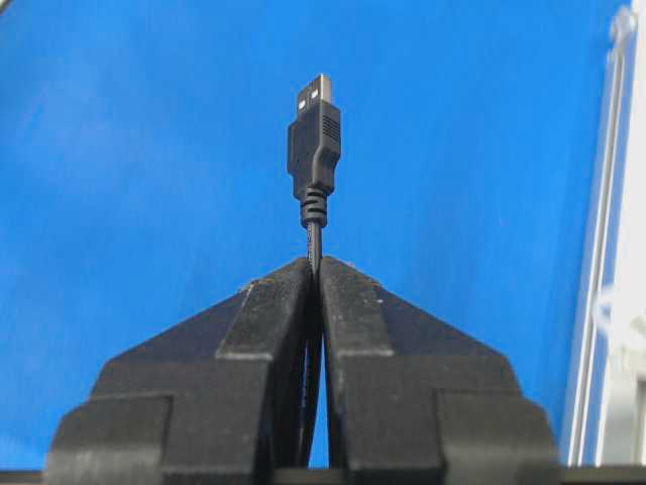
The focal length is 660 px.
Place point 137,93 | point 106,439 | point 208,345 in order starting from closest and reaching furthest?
point 106,439 < point 208,345 < point 137,93

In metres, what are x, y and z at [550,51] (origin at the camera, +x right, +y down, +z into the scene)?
(0.100, -0.087, 0.283)

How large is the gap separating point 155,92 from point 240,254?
82 mm

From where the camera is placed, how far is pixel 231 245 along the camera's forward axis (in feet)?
0.79

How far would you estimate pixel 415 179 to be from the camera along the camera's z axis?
0.25m

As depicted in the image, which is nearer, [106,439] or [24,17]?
[106,439]

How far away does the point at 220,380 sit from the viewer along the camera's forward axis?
0.286 feet

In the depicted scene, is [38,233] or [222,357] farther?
[38,233]

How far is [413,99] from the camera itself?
26.8cm

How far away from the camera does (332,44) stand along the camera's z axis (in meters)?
0.28

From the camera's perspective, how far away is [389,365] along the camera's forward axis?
0.300 ft

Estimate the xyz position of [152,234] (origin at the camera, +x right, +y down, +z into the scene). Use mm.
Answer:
(-61, -6, 241)

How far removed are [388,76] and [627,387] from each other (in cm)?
15.0

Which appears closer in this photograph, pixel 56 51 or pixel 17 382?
pixel 17 382

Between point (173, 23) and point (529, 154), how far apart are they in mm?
162

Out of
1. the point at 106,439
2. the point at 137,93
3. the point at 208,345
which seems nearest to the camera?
the point at 106,439

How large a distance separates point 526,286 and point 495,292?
0.039ft

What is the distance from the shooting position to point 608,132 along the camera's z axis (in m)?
0.26

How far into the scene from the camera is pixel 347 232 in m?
0.24

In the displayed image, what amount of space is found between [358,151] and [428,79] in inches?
1.83

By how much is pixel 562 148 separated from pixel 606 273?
0.196 ft

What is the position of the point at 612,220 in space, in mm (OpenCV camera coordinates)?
(106, -11, 238)

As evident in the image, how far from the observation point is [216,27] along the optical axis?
0.939ft
